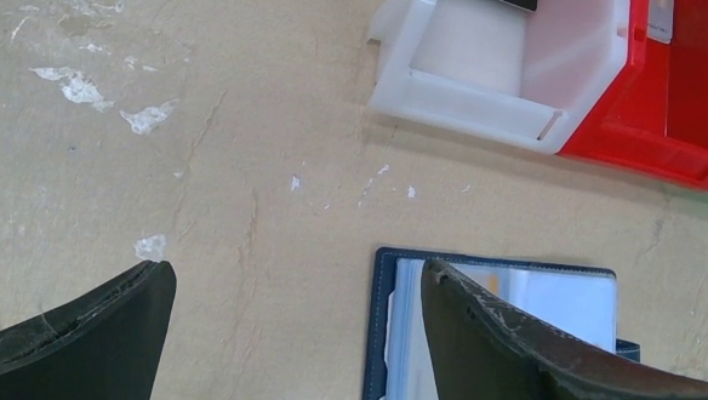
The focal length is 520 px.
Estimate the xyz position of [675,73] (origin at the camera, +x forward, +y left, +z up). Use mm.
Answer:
(384, -231, 91)

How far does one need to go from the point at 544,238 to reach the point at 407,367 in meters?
0.125

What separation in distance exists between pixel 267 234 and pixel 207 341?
0.064 m

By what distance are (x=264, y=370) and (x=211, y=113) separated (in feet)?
0.467

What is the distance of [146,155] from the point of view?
0.269m

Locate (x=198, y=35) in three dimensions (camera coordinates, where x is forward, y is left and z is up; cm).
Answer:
(28.4, 8.8, 9.2)

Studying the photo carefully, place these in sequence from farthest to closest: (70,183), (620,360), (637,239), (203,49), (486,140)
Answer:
(637,239) → (486,140) → (203,49) → (70,183) → (620,360)

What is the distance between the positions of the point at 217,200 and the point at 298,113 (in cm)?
6.8

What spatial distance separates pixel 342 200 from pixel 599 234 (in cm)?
18.0

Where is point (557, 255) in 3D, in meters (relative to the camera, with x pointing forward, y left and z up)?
(0.345, -0.130, -0.035)

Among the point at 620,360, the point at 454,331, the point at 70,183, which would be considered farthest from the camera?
the point at 70,183

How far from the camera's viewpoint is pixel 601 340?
31.1cm

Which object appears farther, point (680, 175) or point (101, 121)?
point (680, 175)

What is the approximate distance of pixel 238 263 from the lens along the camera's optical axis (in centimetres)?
27.9

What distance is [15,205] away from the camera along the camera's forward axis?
9.71 inches

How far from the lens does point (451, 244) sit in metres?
0.321

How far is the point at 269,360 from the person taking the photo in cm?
28.0

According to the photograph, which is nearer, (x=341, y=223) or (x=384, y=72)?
(x=384, y=72)

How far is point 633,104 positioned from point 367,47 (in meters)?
0.200

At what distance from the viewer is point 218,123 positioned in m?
0.283

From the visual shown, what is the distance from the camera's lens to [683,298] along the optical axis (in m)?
0.374

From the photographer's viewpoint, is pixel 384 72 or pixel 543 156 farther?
pixel 543 156

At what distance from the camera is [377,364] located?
0.295 m
